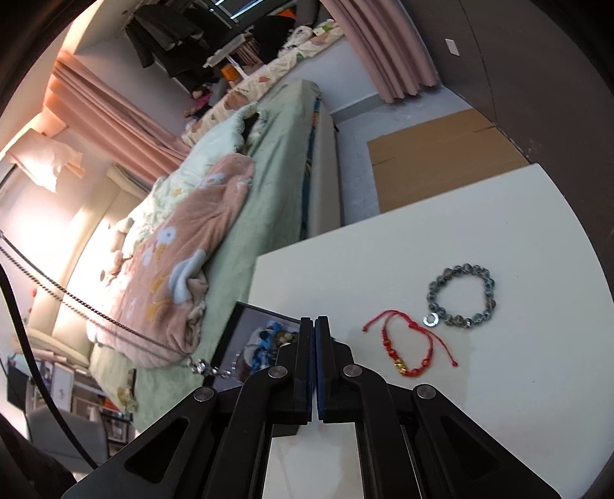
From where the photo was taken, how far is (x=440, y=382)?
0.150 meters

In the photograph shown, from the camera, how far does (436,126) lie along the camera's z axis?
0.957 metres

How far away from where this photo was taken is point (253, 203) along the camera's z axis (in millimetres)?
534

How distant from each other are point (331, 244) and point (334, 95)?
1.507 metres

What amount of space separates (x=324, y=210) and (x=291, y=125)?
34.5 centimetres

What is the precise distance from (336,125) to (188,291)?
5.044 feet

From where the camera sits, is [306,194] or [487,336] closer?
[487,336]

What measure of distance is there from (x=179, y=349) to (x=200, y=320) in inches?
2.71

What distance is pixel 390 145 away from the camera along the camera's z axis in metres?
1.076

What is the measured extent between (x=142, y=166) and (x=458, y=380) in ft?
8.082

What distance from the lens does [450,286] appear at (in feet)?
0.619

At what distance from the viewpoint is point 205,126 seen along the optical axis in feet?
5.193

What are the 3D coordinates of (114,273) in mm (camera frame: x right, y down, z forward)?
(-1267, 132, 1179)

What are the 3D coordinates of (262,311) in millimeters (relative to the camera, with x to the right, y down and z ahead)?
(-47, 65, 241)

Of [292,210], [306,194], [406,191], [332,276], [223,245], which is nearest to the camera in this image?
[332,276]

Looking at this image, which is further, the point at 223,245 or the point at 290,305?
the point at 223,245

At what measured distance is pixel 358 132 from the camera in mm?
1329

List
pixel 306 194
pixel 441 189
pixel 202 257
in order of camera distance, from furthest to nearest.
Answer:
pixel 441 189, pixel 306 194, pixel 202 257

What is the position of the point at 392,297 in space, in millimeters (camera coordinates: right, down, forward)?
(84, 47, 220)

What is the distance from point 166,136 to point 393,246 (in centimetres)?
207.2

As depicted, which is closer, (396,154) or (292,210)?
(292,210)

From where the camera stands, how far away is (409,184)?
875mm

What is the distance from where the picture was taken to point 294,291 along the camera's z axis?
0.984ft
